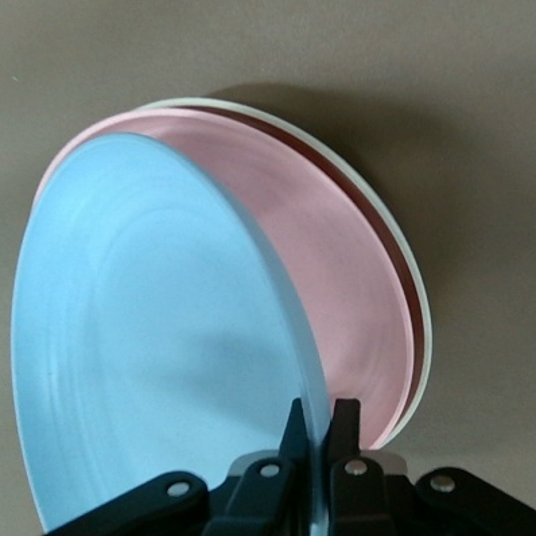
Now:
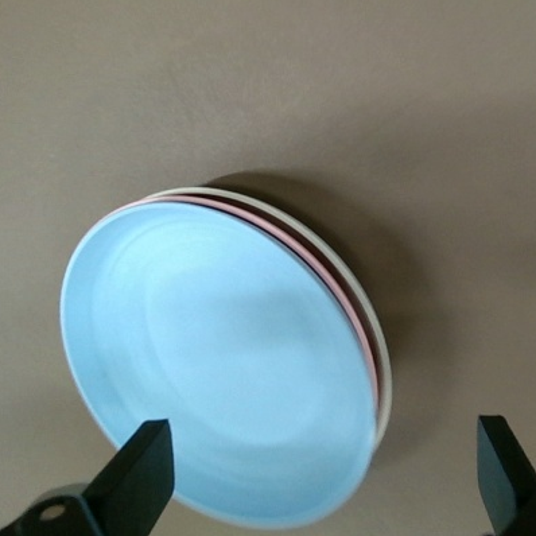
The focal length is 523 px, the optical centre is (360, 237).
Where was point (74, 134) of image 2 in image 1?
[44, 47]
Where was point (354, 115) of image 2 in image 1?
out of view
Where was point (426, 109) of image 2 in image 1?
out of view
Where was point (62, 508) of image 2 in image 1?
on the gripper
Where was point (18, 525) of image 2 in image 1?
on the gripper
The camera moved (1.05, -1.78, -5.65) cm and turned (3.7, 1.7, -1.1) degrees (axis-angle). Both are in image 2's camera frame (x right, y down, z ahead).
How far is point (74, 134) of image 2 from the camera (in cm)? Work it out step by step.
Match in image 1: (44, 47)
Lens distortion: small
With the camera's turn undone = (44, 47) rotated by (-3.7, -1.7, 1.1) degrees = (33, 75)
Parallax in y = 75 - 134 = -59 px
Pixels from centre = 75 - 237 = -162 px
Depth = (focal length * move down - pixels from centre * move ahead) / parallax = (523 * (-1.78) - (-162) * (-5.65)) / (-59) = (-930.94 - 915.3) / (-59) = -1846.24 / (-59) = 31.3 cm
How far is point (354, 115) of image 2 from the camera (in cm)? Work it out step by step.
Match in image 1: out of view, so can't triangulate
Estimated depth ~ 26.0 cm
